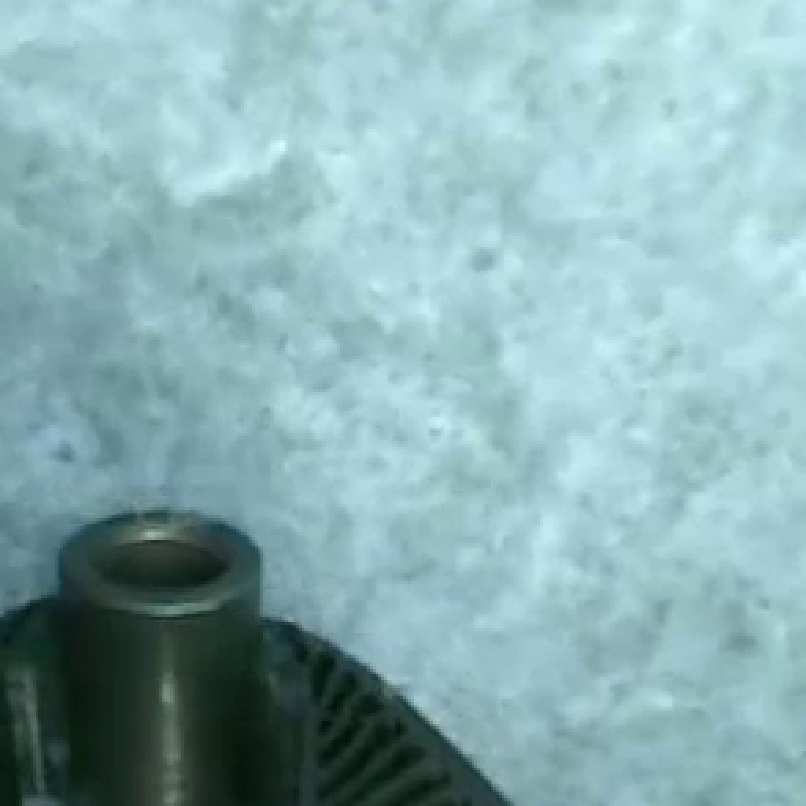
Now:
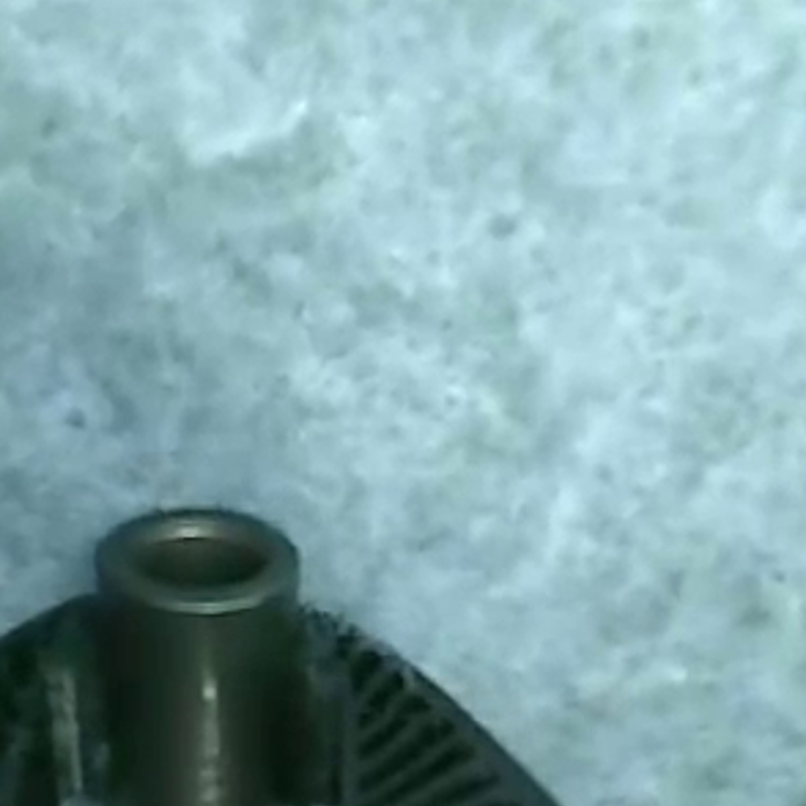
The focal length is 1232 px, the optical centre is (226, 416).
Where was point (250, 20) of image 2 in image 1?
[229, 60]
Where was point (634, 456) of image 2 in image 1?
[618, 485]
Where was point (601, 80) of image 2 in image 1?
[575, 115]
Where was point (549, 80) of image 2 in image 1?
[524, 116]
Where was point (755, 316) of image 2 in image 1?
[733, 345]
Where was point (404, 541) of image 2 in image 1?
[389, 572]
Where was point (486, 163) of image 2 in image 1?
[462, 198]
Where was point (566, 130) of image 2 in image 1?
[540, 165]
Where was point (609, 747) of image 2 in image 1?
[599, 774]
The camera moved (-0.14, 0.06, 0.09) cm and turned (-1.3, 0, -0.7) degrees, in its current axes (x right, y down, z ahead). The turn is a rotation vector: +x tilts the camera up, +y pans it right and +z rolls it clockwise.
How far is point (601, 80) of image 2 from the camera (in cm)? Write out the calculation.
Match in image 1: (575, 115)
Lens distortion: small
Without the rotation = (575, 115) rotated by (1.3, 0, 0.7) degrees = (581, 90)
Disparity in x = 581 - 601 = -20 px
Pixels from centre = 581 - 226 = 355 px
Depth = (focal length * move right - pixels from centre * move ahead) / disparity = (1232 * (-0.14) - 355 * 0.09) / (-20) = (-172.48 - 31.95) / (-20) = -204.43 / (-20) = 10.2 cm
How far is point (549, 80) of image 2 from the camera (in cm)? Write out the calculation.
Match in image 1: (524, 116)
Lens distortion: small
Without the rotation = (524, 116) rotated by (1.3, 0, 0.7) degrees = (530, 90)
Disparity in x = 530 - 549 = -19 px
Pixels from centre = 530 - 226 = 304 px
Depth = (focal length * move right - pixels from centre * move ahead) / disparity = (1232 * (-0.14) - 304 * 0.09) / (-19) = (-172.48 - 27.36) / (-19) = -199.84 / (-19) = 10.5 cm
